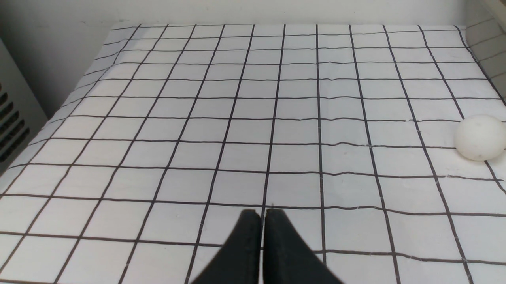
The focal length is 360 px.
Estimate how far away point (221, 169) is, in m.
0.312
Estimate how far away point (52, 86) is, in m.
0.665
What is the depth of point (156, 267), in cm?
24.5
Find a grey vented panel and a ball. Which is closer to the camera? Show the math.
Grey vented panel: pixel (12, 118), depth ≈ 60.7 cm
Ball: pixel (479, 137), depth ≈ 29.3 cm
Depths: 29.3 < 60.7
Answer: ball
